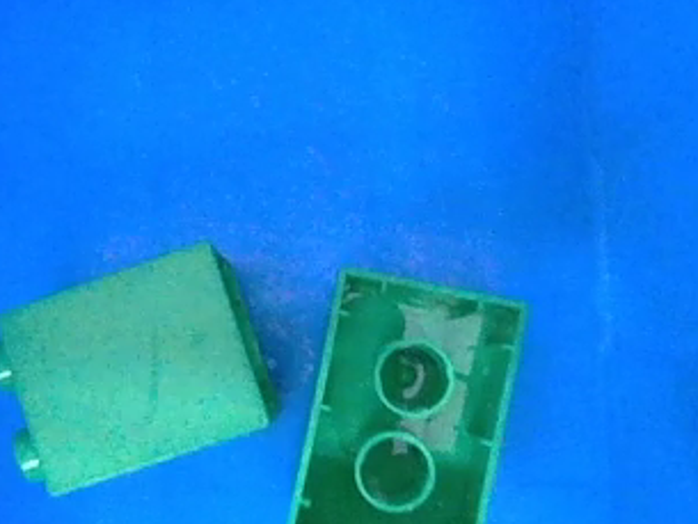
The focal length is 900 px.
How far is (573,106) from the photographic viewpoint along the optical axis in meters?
0.18

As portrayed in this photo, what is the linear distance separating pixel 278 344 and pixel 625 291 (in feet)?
0.21

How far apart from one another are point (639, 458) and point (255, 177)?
87mm

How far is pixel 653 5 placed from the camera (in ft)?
0.50

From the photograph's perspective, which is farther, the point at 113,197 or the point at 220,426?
the point at 113,197

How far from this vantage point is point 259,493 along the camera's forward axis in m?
0.17

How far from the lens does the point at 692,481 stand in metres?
0.14

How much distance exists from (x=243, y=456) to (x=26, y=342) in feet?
0.17

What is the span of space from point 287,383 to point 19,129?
2.98 inches

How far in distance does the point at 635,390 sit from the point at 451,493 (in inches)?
1.45

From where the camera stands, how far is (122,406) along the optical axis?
14.3 centimetres

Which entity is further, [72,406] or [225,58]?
[225,58]

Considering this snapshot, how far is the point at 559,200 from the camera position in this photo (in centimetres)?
17.9

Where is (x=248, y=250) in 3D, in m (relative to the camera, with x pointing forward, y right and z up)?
(0.176, -0.020, 0.002)

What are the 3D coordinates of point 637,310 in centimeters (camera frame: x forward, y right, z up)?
(16.2, 4.9, -0.9)

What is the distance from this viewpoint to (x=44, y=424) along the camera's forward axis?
142mm

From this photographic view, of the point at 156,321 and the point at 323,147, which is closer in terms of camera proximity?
the point at 156,321

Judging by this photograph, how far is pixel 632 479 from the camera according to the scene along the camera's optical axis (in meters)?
0.16

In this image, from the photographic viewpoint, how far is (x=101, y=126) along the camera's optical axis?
0.586 feet

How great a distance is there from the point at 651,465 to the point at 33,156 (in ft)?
0.42

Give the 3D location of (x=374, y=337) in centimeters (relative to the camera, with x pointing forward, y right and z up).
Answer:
(15.8, 0.4, -1.3)
